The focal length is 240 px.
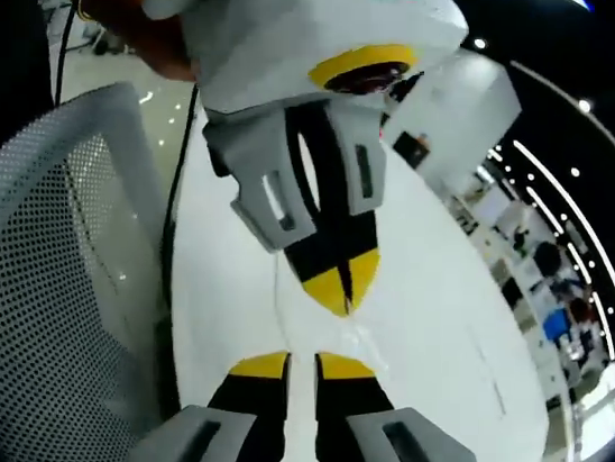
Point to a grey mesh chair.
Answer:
(40, 298)

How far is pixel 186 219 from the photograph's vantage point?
0.832ft

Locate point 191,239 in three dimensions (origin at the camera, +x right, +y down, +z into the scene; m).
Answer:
(-0.127, 0.010, 0.239)

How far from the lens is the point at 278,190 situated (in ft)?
0.346

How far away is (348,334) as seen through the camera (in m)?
0.260

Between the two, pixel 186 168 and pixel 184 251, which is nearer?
pixel 184 251

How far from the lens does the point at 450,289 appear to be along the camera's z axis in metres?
0.492

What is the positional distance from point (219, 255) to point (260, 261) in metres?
0.050

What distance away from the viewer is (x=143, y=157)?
0.178 m

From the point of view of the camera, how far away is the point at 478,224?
188.3 cm

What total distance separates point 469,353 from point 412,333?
20.4 cm

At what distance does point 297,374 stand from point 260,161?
194mm

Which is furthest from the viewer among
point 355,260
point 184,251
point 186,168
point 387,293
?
point 387,293

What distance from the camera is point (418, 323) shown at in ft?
1.118

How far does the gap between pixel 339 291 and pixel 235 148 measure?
0.325ft

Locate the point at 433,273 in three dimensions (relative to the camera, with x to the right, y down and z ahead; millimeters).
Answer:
(296, 98, 496)

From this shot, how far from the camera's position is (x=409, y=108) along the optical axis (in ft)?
7.436

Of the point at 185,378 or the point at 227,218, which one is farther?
the point at 227,218
